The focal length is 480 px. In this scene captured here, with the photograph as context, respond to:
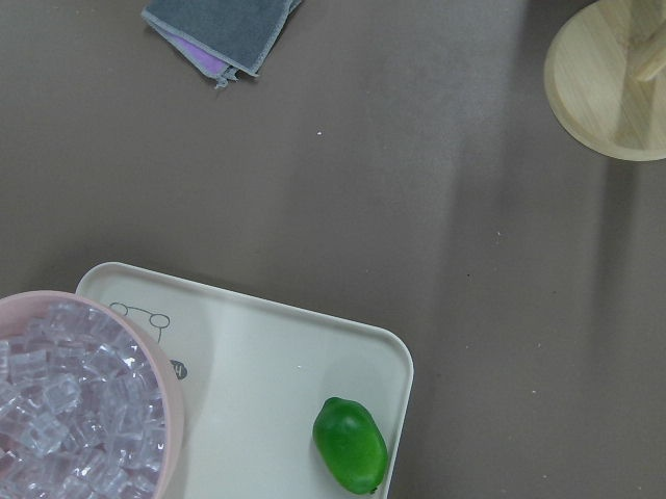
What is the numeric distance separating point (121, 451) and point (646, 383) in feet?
1.332

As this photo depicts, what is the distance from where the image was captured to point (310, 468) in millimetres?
395

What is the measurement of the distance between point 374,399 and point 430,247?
136mm

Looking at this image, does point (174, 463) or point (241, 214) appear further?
point (241, 214)

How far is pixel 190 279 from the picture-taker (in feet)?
1.425

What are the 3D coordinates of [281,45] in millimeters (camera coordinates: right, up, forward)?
(-51, 194, 461)

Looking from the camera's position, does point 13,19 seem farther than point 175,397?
Yes

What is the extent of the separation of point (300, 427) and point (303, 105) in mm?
287

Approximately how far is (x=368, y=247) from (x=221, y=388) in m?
0.176

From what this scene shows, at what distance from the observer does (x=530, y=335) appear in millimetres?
392

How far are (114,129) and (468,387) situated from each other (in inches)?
15.88

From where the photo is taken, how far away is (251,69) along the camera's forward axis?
45.4 centimetres

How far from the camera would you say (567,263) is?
39.7 cm

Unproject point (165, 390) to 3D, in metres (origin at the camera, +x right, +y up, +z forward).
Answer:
(-0.114, -0.097, 0.327)

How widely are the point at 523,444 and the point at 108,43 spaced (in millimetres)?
533

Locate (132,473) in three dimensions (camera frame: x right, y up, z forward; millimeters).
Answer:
(-147, -164, 349)

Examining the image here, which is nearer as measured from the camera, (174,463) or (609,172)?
(174,463)

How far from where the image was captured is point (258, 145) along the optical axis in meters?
0.447

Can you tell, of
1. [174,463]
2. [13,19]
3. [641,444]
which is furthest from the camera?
[13,19]

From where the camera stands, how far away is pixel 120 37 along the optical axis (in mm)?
484

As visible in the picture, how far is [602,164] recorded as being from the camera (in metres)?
0.406

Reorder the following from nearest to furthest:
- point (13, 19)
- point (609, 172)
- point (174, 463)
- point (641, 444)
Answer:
point (174, 463) → point (641, 444) → point (609, 172) → point (13, 19)

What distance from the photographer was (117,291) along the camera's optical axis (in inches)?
17.23
